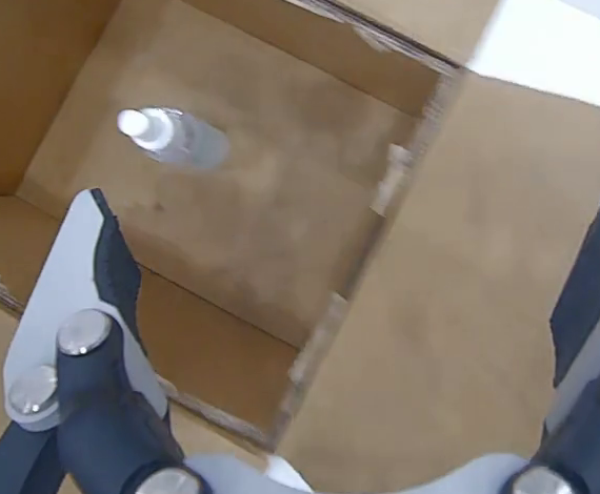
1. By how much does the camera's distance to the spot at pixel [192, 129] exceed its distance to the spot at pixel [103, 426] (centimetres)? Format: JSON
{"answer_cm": 27}
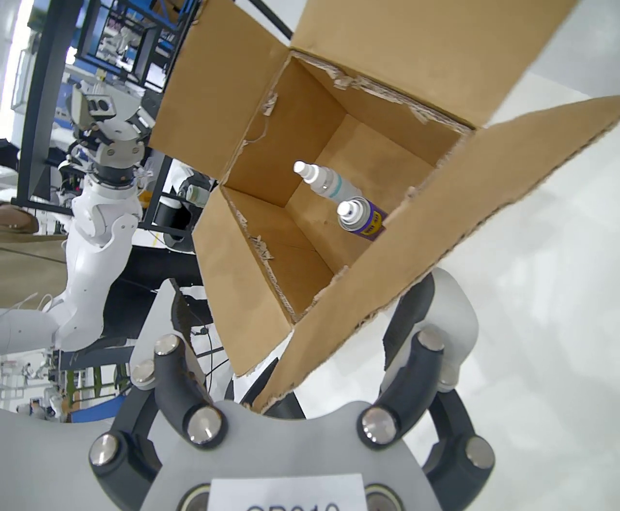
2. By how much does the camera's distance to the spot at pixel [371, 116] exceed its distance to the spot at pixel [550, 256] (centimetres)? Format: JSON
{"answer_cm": 9}
